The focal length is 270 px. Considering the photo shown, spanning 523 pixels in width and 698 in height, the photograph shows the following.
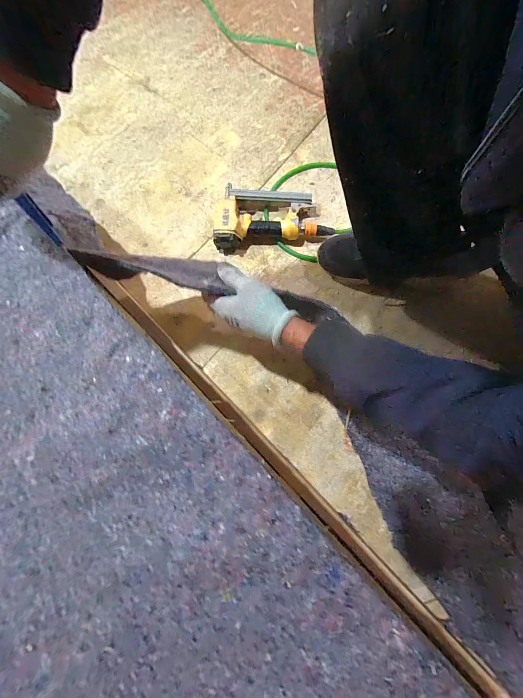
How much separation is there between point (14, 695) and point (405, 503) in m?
0.468

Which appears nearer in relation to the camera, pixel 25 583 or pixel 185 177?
pixel 25 583

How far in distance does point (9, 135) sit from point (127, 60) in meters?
0.723

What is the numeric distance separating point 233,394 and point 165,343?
0.152 m

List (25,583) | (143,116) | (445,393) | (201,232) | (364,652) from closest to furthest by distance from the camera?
1. (364,652)
2. (25,583)
3. (445,393)
4. (201,232)
5. (143,116)

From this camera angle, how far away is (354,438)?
1.543 ft

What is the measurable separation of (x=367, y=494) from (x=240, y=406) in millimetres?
263

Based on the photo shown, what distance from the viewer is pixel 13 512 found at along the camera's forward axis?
29.8cm

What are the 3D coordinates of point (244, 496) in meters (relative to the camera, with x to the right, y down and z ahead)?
(-0.014, 0.145, 0.275)

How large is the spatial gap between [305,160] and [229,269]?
42.8 centimetres

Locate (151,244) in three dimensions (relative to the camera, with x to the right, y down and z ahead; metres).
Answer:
(-0.227, -0.221, 0.575)

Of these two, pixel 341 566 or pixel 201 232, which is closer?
pixel 341 566

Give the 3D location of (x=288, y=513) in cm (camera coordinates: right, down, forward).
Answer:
(2.8, 15.9, 26.8)

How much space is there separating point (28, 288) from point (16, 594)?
1.021 feet

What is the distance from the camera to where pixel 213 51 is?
0.665 metres

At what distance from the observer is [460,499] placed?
385 mm

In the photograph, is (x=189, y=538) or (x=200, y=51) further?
(x=200, y=51)

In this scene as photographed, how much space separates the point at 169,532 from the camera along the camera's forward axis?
0.279 metres

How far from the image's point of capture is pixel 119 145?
624 mm

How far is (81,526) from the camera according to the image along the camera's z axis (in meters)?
0.290

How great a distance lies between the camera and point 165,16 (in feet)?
2.310

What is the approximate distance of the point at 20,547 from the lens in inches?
11.51

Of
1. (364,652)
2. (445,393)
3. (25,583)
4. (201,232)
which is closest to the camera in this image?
(364,652)
